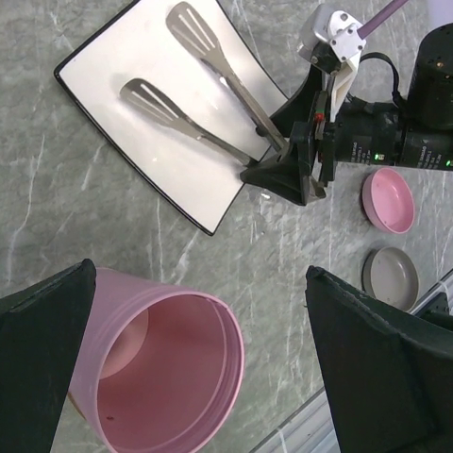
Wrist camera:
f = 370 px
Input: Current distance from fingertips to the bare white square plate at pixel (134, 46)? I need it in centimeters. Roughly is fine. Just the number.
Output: 30
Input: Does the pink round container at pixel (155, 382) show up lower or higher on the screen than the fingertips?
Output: Lower.
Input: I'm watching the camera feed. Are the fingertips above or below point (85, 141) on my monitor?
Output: Below.
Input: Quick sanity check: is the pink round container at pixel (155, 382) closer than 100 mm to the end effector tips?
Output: No.
